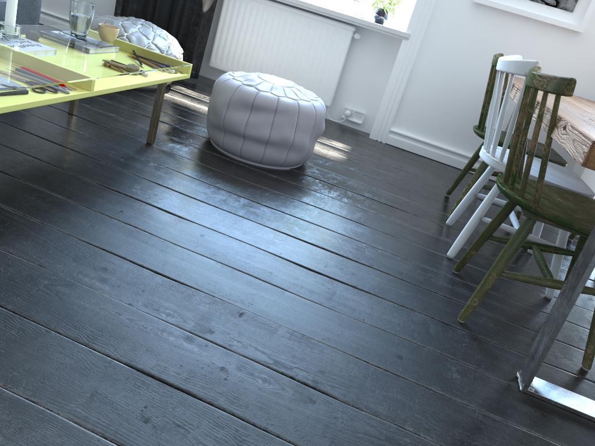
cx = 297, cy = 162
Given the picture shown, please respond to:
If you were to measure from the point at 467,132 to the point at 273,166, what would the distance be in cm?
164

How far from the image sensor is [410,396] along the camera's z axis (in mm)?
1266

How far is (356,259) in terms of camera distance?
1868mm

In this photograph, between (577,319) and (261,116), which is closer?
(577,319)

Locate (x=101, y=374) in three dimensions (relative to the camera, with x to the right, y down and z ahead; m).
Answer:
(-0.41, 0.44, 1.06)

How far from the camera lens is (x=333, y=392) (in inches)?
47.3

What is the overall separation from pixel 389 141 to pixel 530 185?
191 cm

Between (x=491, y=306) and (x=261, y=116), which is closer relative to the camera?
(x=491, y=306)

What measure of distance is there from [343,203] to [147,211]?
93 centimetres

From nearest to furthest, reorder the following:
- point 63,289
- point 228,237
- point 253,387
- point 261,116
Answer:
1. point 253,387
2. point 63,289
3. point 228,237
4. point 261,116

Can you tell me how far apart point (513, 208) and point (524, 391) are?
64 cm

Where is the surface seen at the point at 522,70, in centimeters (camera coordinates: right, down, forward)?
(83, -34, 188)

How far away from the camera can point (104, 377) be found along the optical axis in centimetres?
106

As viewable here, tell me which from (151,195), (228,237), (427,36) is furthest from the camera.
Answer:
(427,36)

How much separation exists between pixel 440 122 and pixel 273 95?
1.59m

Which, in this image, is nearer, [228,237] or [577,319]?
[228,237]

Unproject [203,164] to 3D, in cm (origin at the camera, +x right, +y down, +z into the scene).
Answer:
(-43, 1, 232)

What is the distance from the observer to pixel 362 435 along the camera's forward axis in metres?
1.11

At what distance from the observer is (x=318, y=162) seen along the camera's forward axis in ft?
9.22

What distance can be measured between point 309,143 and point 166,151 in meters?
0.68

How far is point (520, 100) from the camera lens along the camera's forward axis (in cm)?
190

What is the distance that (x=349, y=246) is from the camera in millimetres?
1950

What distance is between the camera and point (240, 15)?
3765 mm
